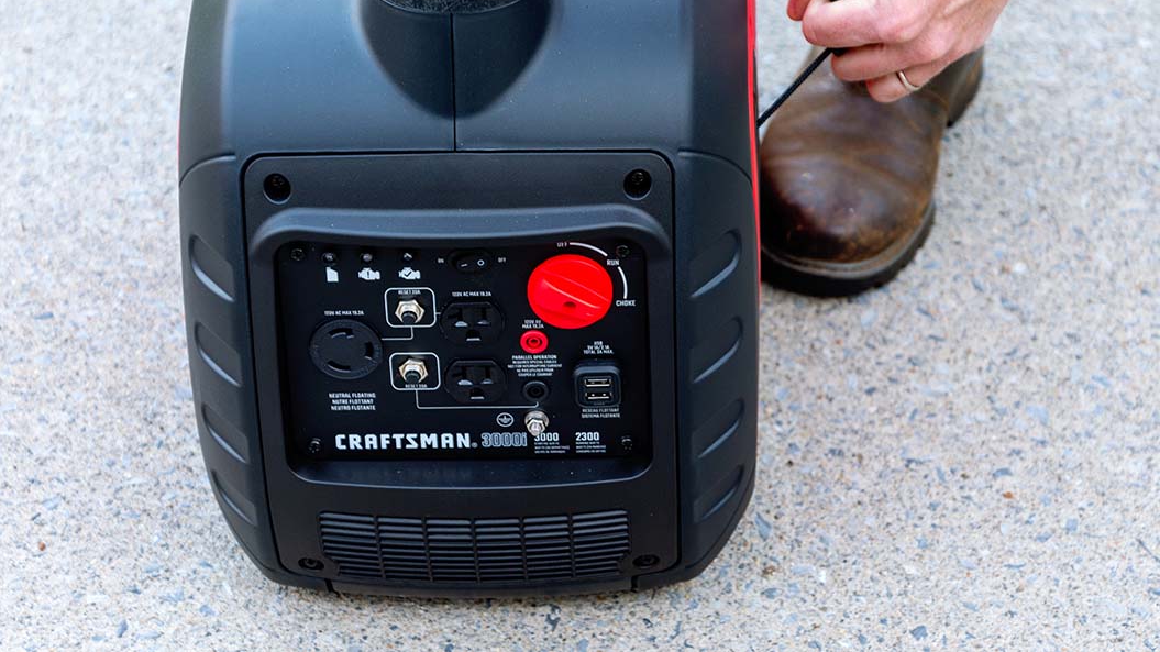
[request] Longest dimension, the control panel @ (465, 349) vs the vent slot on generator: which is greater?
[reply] control panel
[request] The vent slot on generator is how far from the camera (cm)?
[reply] 132
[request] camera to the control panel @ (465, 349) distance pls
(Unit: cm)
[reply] 128
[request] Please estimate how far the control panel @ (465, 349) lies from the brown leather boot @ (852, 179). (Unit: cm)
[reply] 40
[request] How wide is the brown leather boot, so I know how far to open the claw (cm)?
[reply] 13
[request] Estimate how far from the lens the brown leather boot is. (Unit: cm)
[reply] 157
